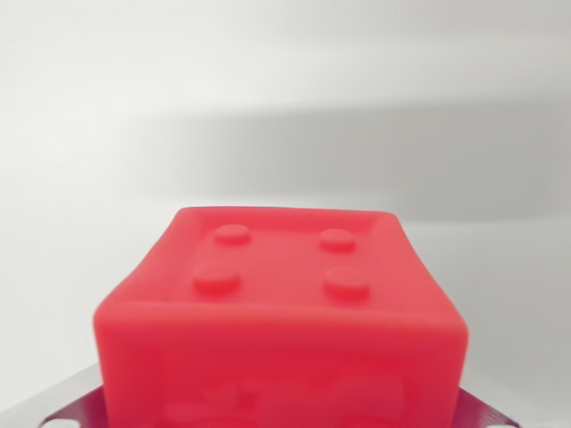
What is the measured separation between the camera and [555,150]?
9.06 inches

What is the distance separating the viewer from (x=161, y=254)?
0.083 m

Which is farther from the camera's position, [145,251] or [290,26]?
[145,251]

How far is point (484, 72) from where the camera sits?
0.220 meters

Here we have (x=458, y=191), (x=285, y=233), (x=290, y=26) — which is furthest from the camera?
(x=458, y=191)

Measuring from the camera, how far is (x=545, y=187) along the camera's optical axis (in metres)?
0.235

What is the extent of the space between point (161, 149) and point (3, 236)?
100 mm

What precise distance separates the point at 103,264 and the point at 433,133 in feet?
0.619

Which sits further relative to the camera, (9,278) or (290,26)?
(9,278)

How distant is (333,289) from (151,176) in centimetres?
18.4

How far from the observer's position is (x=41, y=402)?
0.269 feet

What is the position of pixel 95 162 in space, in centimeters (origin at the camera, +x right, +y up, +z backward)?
(-10.1, 2.7, -23.4)

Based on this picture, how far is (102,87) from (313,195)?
0.118 metres

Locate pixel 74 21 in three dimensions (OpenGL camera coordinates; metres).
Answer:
(-0.103, 0.092, -0.215)

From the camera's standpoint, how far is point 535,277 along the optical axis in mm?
249

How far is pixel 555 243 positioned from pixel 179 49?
0.218 meters

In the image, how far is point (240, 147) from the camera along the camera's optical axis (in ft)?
0.757

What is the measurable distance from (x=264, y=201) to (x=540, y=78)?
148 mm

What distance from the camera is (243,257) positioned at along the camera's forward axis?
0.279 feet

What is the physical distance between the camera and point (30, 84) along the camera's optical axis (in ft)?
0.732

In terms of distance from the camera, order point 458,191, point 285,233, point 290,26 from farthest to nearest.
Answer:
point 458,191 → point 290,26 → point 285,233

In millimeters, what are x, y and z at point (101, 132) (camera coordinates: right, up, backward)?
(-97, 42, -229)

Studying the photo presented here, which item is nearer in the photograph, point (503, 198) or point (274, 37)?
point (274, 37)
